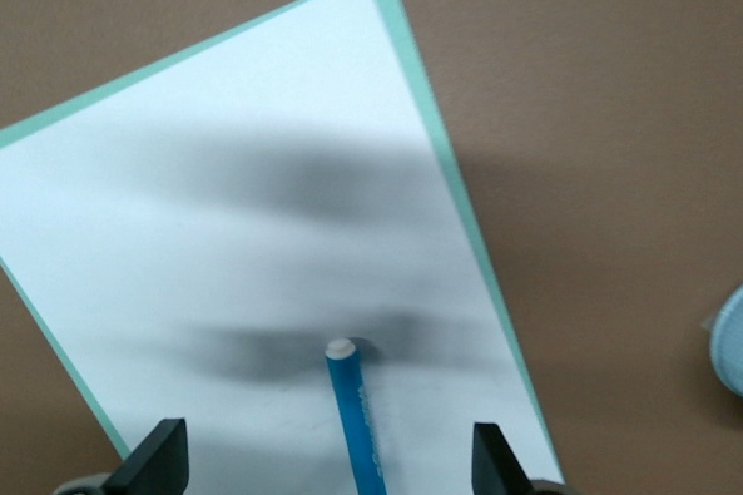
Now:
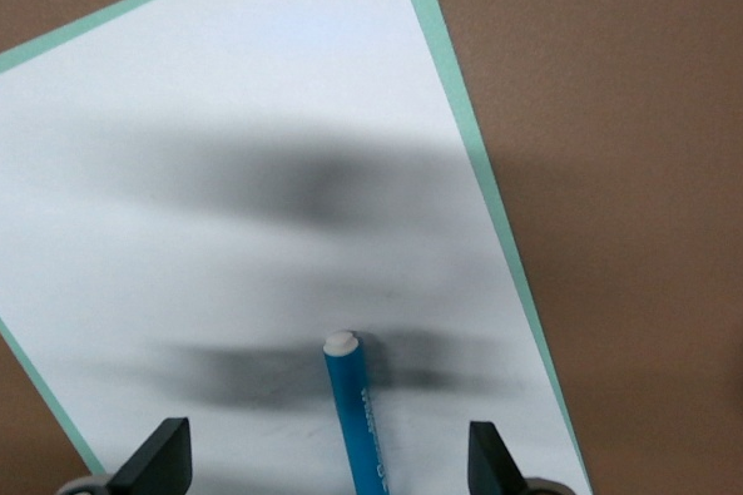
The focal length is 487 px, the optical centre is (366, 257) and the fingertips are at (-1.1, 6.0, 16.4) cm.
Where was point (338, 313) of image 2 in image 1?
[335, 301]
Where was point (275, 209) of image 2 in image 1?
[276, 208]
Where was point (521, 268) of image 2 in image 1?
[488, 259]
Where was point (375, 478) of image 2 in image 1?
[370, 464]
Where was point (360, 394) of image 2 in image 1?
[356, 390]
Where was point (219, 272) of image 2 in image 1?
[229, 261]
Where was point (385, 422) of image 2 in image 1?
[375, 396]
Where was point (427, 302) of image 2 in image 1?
[411, 288]
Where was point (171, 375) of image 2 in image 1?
[184, 352]
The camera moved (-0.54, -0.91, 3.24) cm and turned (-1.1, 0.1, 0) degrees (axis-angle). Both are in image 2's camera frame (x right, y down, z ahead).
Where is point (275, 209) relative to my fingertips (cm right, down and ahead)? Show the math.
Same point in image 1: (276, 208)
Lens distortion: small, but the point shifts too little to triangulate reliably
Depth ≈ 20.1 cm
Right of the camera = (x - centre x) × depth / focal length = (275 - 366) × 20.1 / 487 = -3.8 cm
Down from the camera = (y - centre y) × depth / focal length = (209 - 257) × 20.1 / 487 = -2.0 cm
Offset = (right, down, depth) - fingertips = (-3.8, -2.0, 20.1) - (-1.1, 6.0, 16.4) = (-2.7, -8.0, 3.7) cm
Is that point where the fingertips would close? no
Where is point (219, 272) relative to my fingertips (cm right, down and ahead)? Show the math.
Same point in image 1: (229, 261)
Lens distortion: small
With the camera's turn undone = (229, 261) rotated by (1.1, -0.1, 0) degrees = (228, 252)
Parallax in y = 252 - 272 = -20 px
Pixels from centre = 252 - 257 = -5 px
Depth = (focal length × move down - pixels from centre × move ahead) / parallax = (487 × (-0.91) - (-5) × 3.24) / (-20) = (-443.17 - (-16.2)) / (-20) = -426.97 / (-20) = 21.3 cm
Right of the camera = (x - centre x) × depth / focal length = (219 - 366) × 21.3 / 487 = -6.4 cm
Down from the camera = (y - centre y) × depth / focal length = (272 - 257) × 21.3 / 487 = 0.7 cm
Offset = (right, down, depth) - fingertips = (-6.4, 0.7, 21.3) - (-1.1, 6.0, 16.4) = (-5.3, -5.3, 4.9) cm
Is that point where the fingertips would close? no
